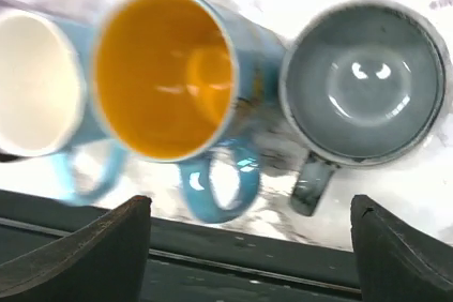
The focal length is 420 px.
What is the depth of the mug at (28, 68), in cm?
23.1
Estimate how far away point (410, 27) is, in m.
0.21
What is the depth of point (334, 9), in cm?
20.6
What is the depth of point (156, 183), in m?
0.35
